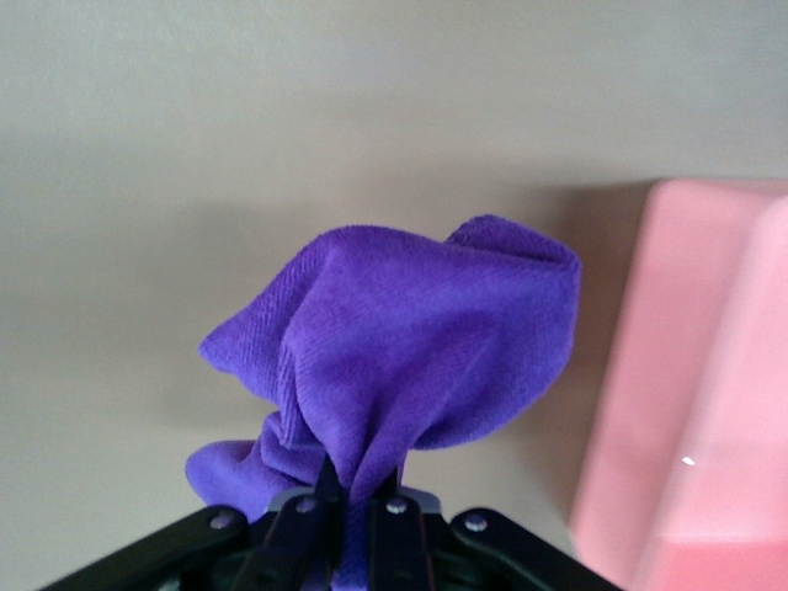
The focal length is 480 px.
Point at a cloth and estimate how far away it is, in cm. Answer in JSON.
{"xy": [392, 341], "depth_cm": 13.6}
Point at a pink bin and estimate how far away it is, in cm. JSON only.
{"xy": [696, 298], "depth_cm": 23.7}
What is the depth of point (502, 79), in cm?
25.7
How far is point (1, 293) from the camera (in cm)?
29.0
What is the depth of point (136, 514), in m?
0.366
